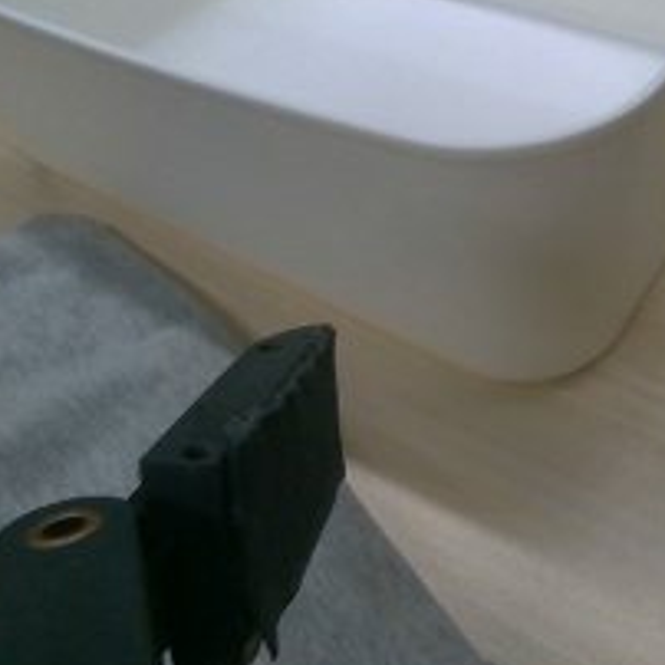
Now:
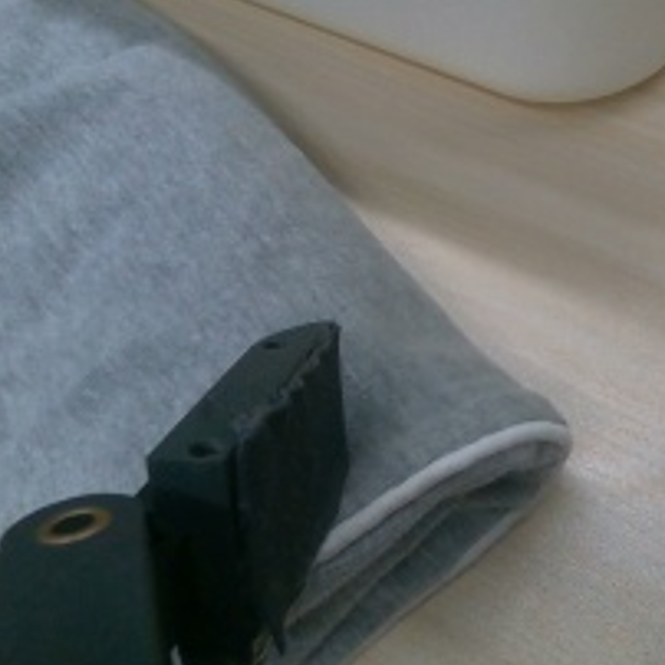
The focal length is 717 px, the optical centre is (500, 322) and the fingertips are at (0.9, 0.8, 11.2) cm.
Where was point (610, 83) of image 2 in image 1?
[561, 365]
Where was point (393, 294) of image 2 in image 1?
[377, 567]
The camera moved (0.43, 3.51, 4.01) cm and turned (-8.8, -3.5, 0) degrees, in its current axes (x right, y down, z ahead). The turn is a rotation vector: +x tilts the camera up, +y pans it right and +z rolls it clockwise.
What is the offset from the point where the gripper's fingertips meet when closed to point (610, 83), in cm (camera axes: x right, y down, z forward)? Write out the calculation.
Match in image 1: (561, 365)
Lens distortion: small
Corrected for the turn = (561, 365) rotated by (8.8, 3.5, 0) degrees = (606, 255)
Parallax in y = 255 - 83 = 172 px
Pixels from centre = 255 - 322 = -67 px
Depth = (focal length × move down - pixels from centre × move ahead) / parallax = (717 × 3.51 - (-67) × 4.01) / 172 = (2516.67 - (-268.67)) / 172 = 2785.34 / 172 = 16.2 cm
Right of the camera = (x - centre x) × depth / focal length = (610 - 500) × 16.2 / 717 = 2.5 cm
Down from the camera = (y - centre y) × depth / focal length = (83 - 322) × 16.2 / 717 = -5.4 cm
From the fingertips = (right, down, depth) - fingertips = (2.5, -5.4, 16.2) - (0.9, 0.8, 11.2) = (1.6, -6.2, 5.0) cm
If I closed now, would that point be between the fingertips? no
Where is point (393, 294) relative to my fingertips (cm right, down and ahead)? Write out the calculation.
Match in image 1: (377, 567)
Lens distortion: small
Corrected for the turn = (377, 567) rotated by (8.8, 3.5, 0) degrees = (426, 448)
Parallax in y = 448 - 294 = 154 px
Pixels from centre = 448 - 322 = 126 px
Depth = (focal length × move down - pixels from centre × move ahead) / parallax = (717 × 3.51 - 126 × 4.01) / 154 = (2516.67 - 505.26) / 154 = 2011.41 / 154 = 13.1 cm
Right of the camera = (x - centre x) × depth / focal length = (393 - 500) × 13.1 / 717 = -2.0 cm
Down from the camera = (y - centre y) × depth / focal length = (294 - 322) × 13.1 / 717 = -0.5 cm
From the fingertips = (right, down, depth) - fingertips = (-2.0, -0.5, 13.1) - (0.9, 0.8, 11.2) = (-2.9, -1.3, 1.9) cm
If I closed now, would that point be between the fingertips? no
